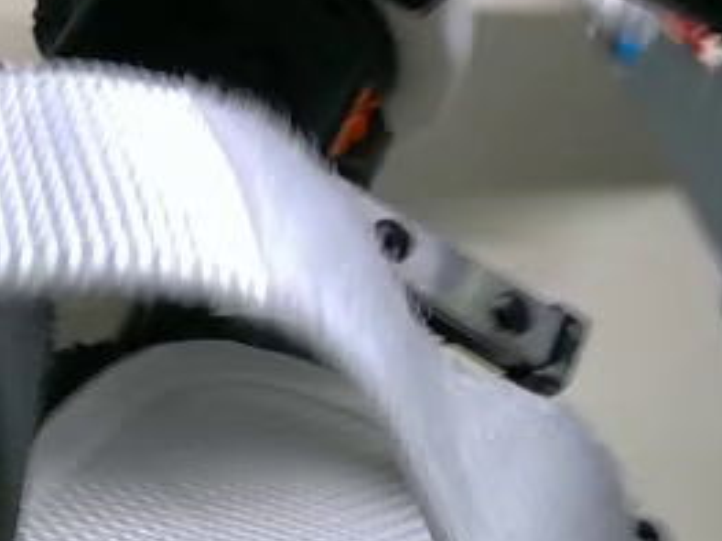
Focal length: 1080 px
What's nearer the camera in this picture, point (583, 12) or point (630, 218)? Reply in plain English.
Depth-wise, of point (583, 12) and point (630, 218), the nearer is point (630, 218).
Of point (26, 449) and point (418, 254), which sits deeper in the scene? Reply in plain English.
Measured from the camera, the farther of point (26, 449) and point (418, 254) is point (418, 254).
Point (350, 226) or point (415, 45): which one is farther away from the camera? Reply in plain English.
Comparing how far point (350, 226) and point (415, 45) are from the camera, the farther is point (415, 45).
depth from camera for point (199, 204)
(Unit: centimetres) Reply in plain English.
Looking through the camera, point (199, 204) is about 7.0 centimeters away.
